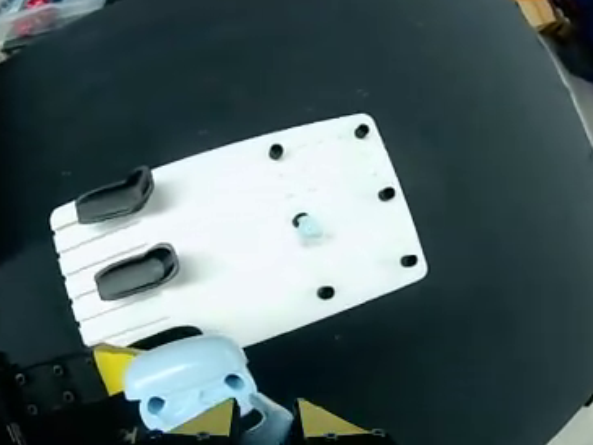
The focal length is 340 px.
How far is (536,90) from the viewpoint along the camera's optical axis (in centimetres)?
39.2

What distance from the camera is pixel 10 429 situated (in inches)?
3.59

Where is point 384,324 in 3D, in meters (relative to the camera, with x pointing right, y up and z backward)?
(0.078, -0.087, -0.284)

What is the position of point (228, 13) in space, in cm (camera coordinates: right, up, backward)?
(-6.6, 22.6, -31.2)

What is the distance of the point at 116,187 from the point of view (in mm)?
229

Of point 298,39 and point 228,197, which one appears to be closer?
point 228,197

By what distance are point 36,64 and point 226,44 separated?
213mm

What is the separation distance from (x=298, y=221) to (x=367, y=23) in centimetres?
25.7

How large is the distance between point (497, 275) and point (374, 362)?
0.17m

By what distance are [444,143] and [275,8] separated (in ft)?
0.75

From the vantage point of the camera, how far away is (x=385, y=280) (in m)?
0.28

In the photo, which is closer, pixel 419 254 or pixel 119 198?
pixel 119 198

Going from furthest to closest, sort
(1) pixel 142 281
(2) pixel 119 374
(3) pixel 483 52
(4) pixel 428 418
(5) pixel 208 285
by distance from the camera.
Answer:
(3) pixel 483 52 > (4) pixel 428 418 > (5) pixel 208 285 > (1) pixel 142 281 > (2) pixel 119 374

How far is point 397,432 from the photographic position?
0.27 meters

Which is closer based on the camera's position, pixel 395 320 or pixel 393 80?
pixel 395 320

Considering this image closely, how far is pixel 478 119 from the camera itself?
1.141ft

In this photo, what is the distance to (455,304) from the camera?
0.30 m

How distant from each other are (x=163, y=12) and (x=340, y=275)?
0.33 meters

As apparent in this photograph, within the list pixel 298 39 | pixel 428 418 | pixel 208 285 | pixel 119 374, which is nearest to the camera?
pixel 119 374

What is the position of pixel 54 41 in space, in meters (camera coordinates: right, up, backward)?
(-0.259, 0.218, -0.274)

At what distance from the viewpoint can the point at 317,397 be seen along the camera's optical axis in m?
0.26

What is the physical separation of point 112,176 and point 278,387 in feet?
0.75

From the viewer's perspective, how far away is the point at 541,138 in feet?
1.22
